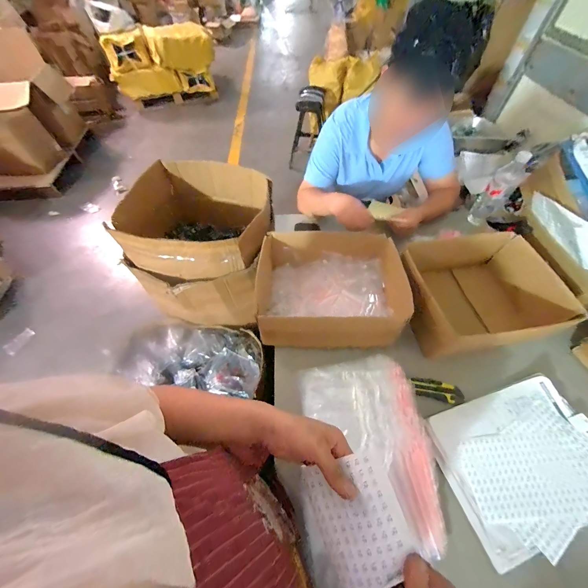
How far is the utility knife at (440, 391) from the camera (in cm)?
55.5
